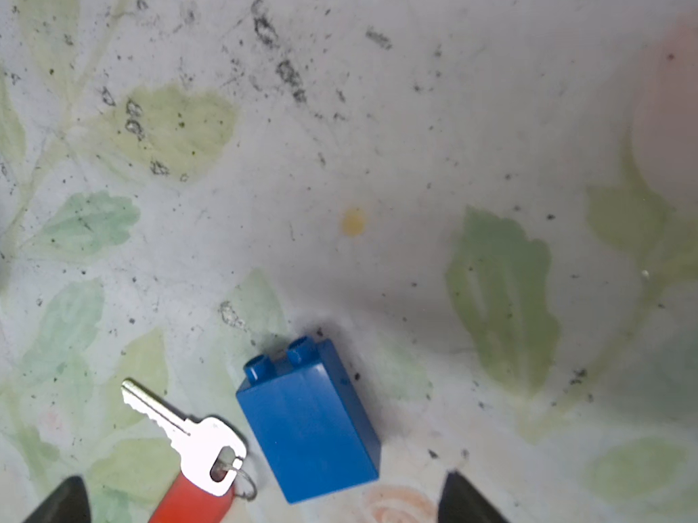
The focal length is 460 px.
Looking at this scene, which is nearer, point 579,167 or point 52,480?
point 579,167

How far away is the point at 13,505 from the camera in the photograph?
186mm

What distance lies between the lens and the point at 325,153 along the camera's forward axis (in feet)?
0.445

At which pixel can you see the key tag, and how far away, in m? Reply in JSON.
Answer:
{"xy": [189, 513], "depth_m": 0.168}

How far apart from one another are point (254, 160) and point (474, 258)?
0.070 meters

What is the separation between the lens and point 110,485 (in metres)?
0.175

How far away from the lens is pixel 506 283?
5.47 inches

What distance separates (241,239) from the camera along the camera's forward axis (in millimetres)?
145

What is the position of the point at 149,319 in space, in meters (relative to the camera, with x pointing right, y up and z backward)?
(-0.072, -0.020, -0.155)

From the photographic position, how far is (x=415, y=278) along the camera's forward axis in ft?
0.464

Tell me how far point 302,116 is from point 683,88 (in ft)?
0.305

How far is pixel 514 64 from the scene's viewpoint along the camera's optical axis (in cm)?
12.5

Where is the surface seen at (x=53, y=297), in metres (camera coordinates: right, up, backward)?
(-0.114, -0.013, -0.158)

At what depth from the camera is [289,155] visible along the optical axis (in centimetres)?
13.7

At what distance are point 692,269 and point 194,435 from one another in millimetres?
155

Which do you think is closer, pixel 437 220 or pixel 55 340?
pixel 437 220

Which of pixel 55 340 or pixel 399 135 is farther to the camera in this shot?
pixel 55 340

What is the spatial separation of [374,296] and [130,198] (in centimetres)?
8.8
